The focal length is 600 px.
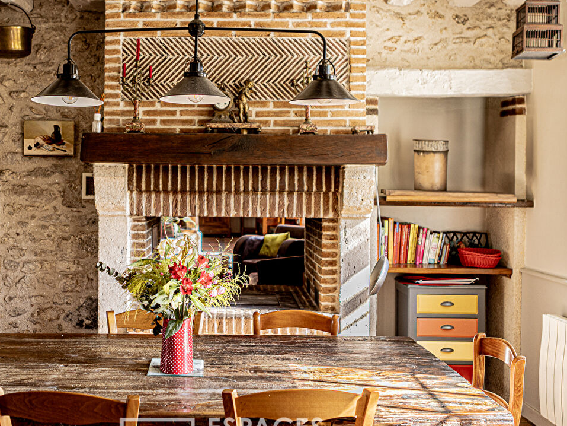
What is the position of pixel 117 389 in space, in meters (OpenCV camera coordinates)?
(-0.62, 0.66, 2.26)

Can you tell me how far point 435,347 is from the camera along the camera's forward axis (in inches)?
170

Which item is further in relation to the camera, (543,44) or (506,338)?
(506,338)

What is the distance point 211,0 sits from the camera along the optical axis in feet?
12.3

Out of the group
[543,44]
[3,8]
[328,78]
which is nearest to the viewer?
[328,78]

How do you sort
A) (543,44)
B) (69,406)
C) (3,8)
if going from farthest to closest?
(3,8) → (543,44) → (69,406)

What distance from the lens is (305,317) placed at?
326 cm

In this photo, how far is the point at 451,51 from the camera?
4.25m

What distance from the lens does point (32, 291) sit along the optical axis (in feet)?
13.9

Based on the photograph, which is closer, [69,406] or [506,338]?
[69,406]

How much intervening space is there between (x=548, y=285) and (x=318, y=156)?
1673 mm

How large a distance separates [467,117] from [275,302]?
79.3 inches

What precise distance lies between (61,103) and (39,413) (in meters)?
1.55

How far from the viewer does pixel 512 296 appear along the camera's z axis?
4360 mm

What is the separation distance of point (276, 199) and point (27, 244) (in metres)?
1.84

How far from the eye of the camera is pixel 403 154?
4.63 metres

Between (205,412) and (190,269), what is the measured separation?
587 mm

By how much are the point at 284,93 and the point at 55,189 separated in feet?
5.82

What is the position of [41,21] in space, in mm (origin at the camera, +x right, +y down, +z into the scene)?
(-1715, -1357, 4079)

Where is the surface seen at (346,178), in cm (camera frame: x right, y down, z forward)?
(40, -22, 388)

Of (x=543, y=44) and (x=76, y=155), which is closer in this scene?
(x=543, y=44)

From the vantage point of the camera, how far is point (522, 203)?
164 inches

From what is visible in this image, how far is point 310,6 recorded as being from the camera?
12.5 ft
